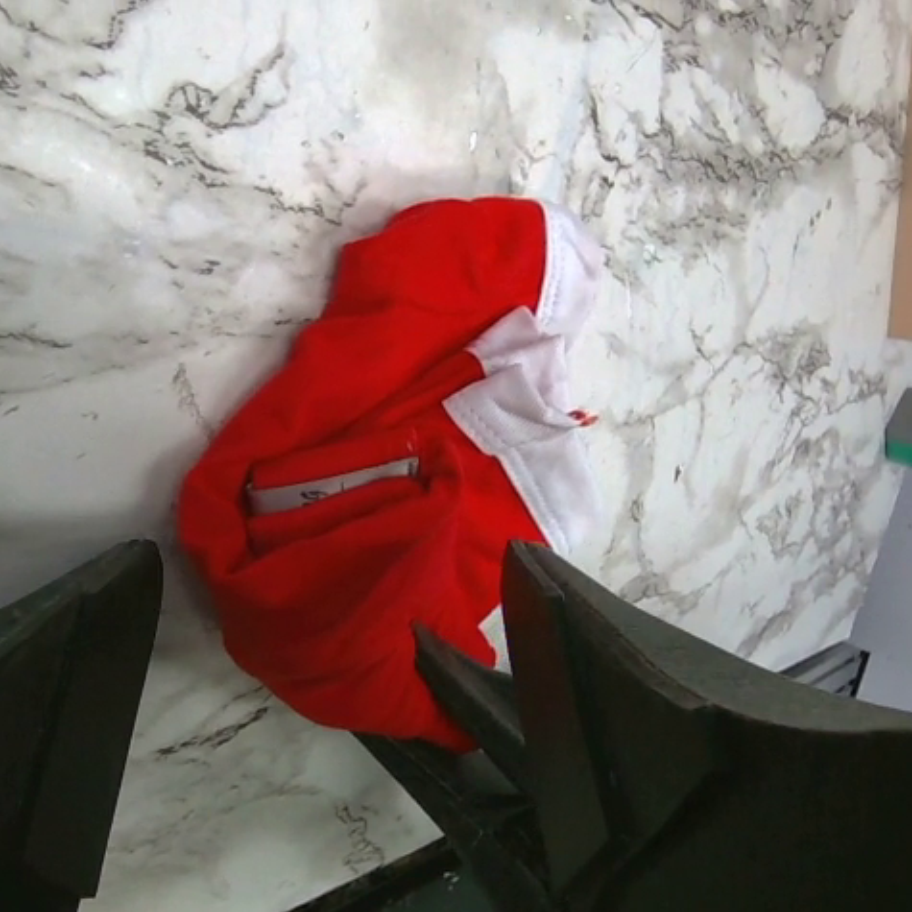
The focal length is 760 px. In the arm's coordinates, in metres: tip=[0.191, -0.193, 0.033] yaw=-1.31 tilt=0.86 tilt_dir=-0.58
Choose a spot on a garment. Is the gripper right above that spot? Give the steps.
Garment: pixel (350, 511)
Going straight down, the gripper lands at: (318, 556)
Gap right in the image ≈ 0.010 m
Gap up in the image ≈ 0.006 m
Image right, in the arm's axes = (cos(yaw), sin(yaw)) = (cos(-1.31), sin(-1.31)) = (0.258, -0.966)
Image up, in the arm's axes = (-sin(yaw), cos(yaw)) = (0.966, 0.258)
Move = gap right × image right + gap up × image up = 0.010 × (0.258, -0.966) + 0.006 × (0.966, 0.258) = (0.008, -0.008) m
Target = tip + move = (0.191, -0.193) + (0.008, -0.008) = (0.199, -0.201) m
Distance to move = √(0.008² + (-0.008)²) = 0.011 m
Lined up (within 0.02 m)? 0.011 < 0.02, so yes
